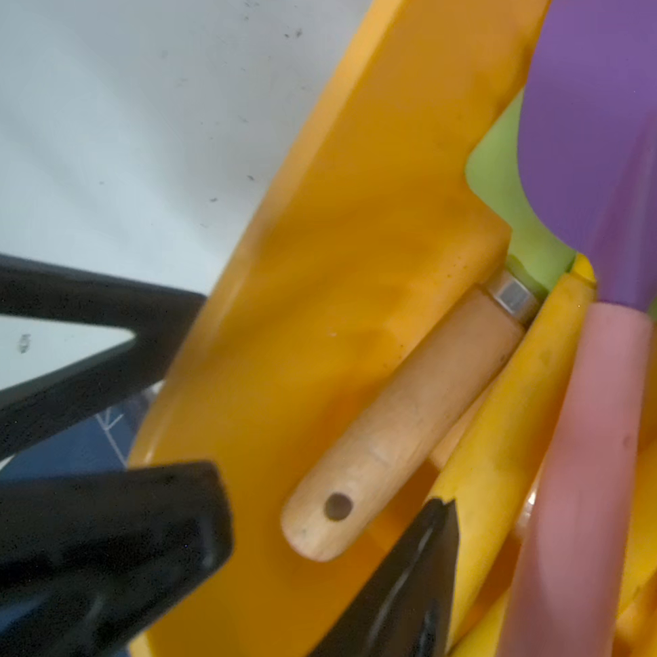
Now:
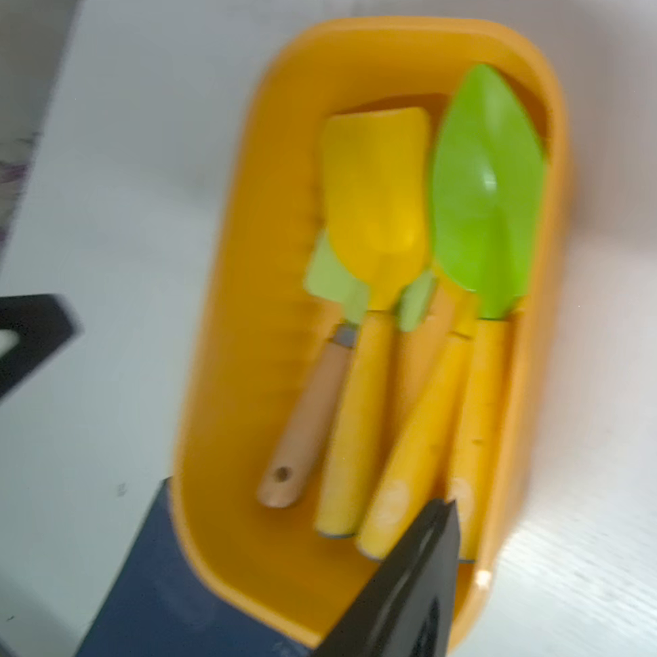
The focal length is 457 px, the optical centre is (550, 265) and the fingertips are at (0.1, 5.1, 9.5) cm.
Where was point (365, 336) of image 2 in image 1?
[549, 317]
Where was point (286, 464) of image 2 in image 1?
[347, 490]
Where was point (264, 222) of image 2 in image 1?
[448, 21]
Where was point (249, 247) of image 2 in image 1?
[412, 64]
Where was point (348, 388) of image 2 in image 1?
[496, 397]
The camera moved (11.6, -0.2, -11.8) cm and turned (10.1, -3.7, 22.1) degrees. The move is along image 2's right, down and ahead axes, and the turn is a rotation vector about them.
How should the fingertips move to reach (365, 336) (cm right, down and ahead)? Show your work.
In image 1: (549, 317)
Lens distortion: small
With the camera's turn undone = (549, 317) rotated by (-10.1, 3.7, -22.1) degrees = (615, 390)
Shift in x = 615 - 365 = 250 px
Pixels from centre = 615 - 550 = 65 px
Depth = (focal length × move right - pixels from centre × move ahead) / shift = (457 × 11.6 - 65 × (-11.8)) / 250 = (5301.2 - (-767)) / 250 = 6068.2 / 250 = 24.3 cm
Right of the camera ≈ -9.8 cm
Down from the camera ≈ 3.5 cm
Offset = (right, down, depth) - fingertips = (-9.8, 3.5, 24.3) - (0.1, 5.1, 9.5) = (-9.9, -1.6, 14.8) cm
Would the fingertips close on that exact spot? no
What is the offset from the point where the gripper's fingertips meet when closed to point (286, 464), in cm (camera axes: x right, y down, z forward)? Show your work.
In image 1: (347, 490)
Lens distortion: small
With the camera's turn undone = (347, 490) rotated by (-10.1, 3.7, -22.1) degrees = (483, 657)
Shift in x = 483 - 286 = 197 px
Pixels from centre = 483 - 550 = -67 px
Depth = (focal length × move right - pixels from centre × move ahead) / shift = (457 × 11.6 - (-67) × (-11.8)) / 197 = (5301.2 - 790.6) / 197 = 4510.6 / 197 = 22.9 cm
Right of the camera ≈ -13.3 cm
Down from the camera ≈ 9.3 cm
Offset = (right, down, depth) - fingertips = (-13.3, 9.3, 22.9) - (0.1, 5.1, 9.5) = (-13.4, 4.2, 13.4) cm
Would the fingertips close on that exact spot? no
